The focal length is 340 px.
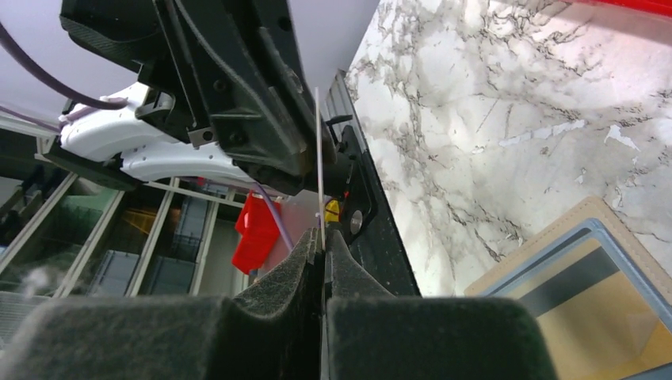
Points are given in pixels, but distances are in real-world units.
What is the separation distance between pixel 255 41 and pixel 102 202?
9.491ft

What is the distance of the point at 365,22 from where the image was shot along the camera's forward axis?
0.615m

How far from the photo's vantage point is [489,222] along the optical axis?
23.7cm

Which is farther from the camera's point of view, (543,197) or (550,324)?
(543,197)

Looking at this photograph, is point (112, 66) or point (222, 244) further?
point (222, 244)

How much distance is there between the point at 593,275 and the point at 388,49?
15.79 inches

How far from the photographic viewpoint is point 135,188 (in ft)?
1.642

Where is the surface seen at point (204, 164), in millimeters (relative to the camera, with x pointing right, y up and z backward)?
(-167, 35, -431)

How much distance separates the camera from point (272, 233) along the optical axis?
0.812 m

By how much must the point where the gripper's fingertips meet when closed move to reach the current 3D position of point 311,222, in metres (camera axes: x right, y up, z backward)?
(-0.041, -0.034, -0.458)

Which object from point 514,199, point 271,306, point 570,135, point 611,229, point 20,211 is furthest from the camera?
point 20,211

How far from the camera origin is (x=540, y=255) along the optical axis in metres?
0.186

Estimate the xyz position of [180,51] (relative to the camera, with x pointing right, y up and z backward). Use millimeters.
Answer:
(-85, 76, -184)

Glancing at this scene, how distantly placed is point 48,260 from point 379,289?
2.903 meters

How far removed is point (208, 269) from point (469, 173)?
2538mm

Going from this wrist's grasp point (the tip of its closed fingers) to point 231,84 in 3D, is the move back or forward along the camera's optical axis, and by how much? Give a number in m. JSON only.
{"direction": "forward", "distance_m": 0.041}

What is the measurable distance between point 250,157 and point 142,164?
1.123ft

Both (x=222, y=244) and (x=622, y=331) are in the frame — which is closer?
(x=622, y=331)

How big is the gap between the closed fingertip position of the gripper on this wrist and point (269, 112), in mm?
61

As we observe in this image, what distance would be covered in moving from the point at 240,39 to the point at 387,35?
0.380 meters

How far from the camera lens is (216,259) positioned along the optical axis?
8.388 ft

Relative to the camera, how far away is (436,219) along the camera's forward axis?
0.956 ft

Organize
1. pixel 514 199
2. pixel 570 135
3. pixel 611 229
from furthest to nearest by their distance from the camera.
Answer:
pixel 514 199 → pixel 570 135 → pixel 611 229

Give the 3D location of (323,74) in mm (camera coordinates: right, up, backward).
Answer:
(-29, 234, -679)

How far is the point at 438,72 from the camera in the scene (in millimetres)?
343

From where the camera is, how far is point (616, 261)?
0.151 m

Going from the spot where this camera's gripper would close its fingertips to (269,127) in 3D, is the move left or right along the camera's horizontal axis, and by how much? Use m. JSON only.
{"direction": "left", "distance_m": 0.030}
